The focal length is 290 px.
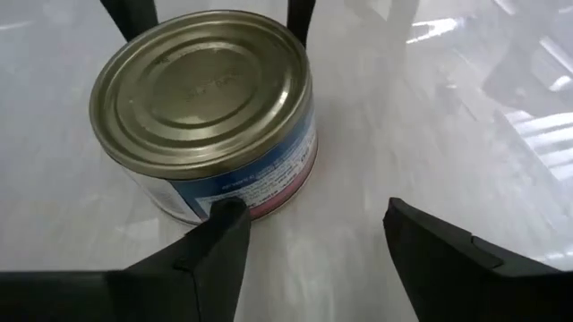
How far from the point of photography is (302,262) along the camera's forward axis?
0.109m

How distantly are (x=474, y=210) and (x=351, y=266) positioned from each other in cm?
5.5

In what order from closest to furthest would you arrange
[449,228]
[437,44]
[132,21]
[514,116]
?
[449,228]
[132,21]
[514,116]
[437,44]

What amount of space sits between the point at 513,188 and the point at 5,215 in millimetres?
221

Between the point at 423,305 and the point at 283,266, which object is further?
the point at 283,266

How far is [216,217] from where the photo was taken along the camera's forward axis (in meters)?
0.088

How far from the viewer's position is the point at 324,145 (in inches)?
5.34

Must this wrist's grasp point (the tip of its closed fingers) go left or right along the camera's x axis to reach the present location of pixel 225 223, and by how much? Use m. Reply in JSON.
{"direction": "left", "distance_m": 0.029}

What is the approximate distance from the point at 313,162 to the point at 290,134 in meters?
0.041

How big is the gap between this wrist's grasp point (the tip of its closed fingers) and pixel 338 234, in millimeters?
13

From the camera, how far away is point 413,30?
0.570 ft

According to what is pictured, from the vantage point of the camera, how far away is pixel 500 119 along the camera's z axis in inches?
5.39

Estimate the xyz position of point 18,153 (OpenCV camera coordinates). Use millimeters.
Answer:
(-140, -5, 148)

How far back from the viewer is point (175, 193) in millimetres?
89

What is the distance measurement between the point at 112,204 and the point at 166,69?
2.72 inches

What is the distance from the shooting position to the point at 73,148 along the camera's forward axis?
14.7cm

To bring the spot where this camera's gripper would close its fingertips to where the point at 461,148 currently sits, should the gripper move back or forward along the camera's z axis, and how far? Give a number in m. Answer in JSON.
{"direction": "forward", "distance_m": 0.021}

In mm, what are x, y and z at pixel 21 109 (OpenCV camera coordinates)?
(-154, -31, 164)

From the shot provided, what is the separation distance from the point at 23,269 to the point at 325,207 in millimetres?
125

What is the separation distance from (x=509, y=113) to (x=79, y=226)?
204 mm

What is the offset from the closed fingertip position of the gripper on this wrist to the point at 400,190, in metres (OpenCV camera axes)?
(0.036, -0.008, 0.011)

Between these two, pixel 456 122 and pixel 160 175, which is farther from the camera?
pixel 456 122

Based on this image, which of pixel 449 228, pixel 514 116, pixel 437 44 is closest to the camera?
pixel 449 228

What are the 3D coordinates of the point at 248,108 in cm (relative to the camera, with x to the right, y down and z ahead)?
(-1.2, -1.7, 8.8)

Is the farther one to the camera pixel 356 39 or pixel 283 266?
pixel 356 39

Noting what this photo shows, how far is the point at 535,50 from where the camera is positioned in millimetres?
157

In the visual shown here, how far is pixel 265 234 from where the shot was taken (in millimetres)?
116
